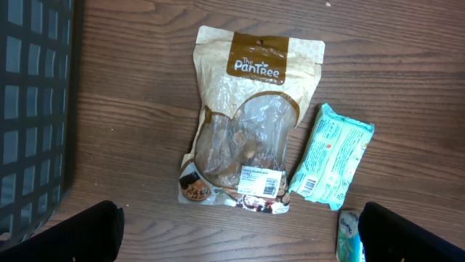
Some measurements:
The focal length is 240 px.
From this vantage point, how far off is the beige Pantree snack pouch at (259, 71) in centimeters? It's 28.0 centimetres away.
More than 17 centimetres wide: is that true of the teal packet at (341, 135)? no
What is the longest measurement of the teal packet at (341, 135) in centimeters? I'd put the teal packet at (341, 135) at 11.7 centimetres.
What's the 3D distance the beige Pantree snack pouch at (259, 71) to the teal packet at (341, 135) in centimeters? Best guess: 12.9 centimetres.
